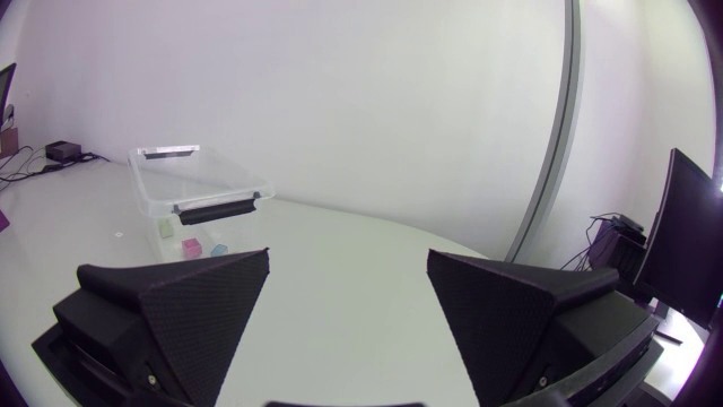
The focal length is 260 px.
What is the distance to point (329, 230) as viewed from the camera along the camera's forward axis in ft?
2.11

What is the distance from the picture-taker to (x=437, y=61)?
26.08 inches

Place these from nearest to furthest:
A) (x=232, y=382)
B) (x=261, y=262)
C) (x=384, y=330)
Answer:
(x=261, y=262) → (x=232, y=382) → (x=384, y=330)

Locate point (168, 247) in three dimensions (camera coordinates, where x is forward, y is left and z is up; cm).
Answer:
(26.0, 23.0, -7.1)

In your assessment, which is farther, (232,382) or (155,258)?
(155,258)

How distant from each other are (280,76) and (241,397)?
2.382 feet

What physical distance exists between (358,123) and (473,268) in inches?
26.80

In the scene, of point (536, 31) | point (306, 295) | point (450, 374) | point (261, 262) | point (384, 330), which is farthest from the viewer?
point (536, 31)

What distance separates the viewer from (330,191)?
0.78 meters

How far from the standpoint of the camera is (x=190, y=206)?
0.830 feet

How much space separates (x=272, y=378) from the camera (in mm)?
238

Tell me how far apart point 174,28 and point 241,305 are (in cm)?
93.1

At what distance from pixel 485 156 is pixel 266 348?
0.80 m

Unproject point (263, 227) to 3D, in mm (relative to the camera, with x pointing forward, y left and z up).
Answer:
(578, 206, -88)

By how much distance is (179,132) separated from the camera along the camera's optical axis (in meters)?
0.69

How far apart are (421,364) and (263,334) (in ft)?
0.75

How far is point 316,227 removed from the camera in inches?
25.20

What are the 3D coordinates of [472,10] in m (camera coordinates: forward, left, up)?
(0.604, -0.387, 0.574)

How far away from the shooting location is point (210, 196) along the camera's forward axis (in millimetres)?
275

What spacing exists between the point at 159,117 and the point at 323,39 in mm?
594

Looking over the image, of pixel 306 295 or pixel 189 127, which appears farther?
pixel 189 127

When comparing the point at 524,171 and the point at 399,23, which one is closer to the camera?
the point at 399,23

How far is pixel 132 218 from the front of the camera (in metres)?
0.44
